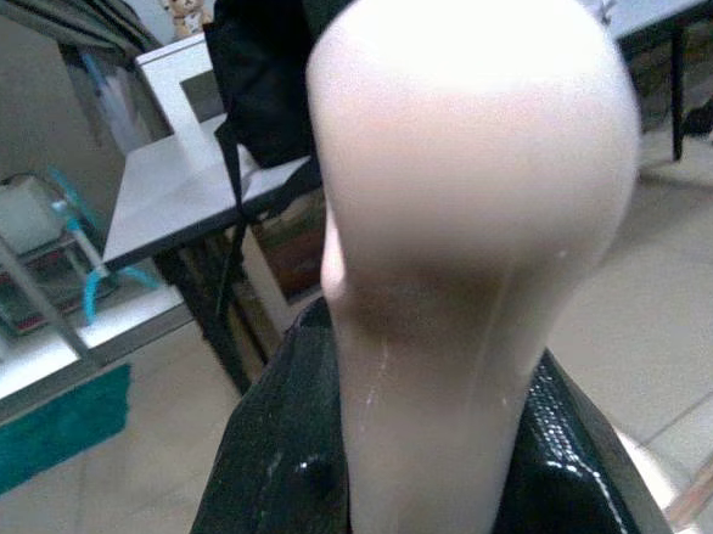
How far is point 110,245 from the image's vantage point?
59.3 centimetres

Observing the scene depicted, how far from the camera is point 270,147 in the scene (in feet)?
1.964

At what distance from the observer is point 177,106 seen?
3.616 ft

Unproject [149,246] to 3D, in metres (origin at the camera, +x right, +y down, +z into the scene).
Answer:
(-0.225, -0.022, 0.543)

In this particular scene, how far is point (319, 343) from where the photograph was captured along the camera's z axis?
6.8 centimetres

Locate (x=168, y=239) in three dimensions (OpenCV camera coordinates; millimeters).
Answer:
(-205, -30, 546)

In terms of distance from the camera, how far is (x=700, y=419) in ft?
2.768

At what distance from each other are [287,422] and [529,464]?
28mm

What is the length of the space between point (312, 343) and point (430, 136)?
1.28 inches

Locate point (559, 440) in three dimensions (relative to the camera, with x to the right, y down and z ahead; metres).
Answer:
(0.023, 0.020, 0.057)

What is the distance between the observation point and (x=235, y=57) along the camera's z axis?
56.6 centimetres

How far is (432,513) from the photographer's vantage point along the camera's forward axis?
0.193 feet

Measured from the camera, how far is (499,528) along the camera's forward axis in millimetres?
63

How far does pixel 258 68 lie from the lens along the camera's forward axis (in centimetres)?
55.8
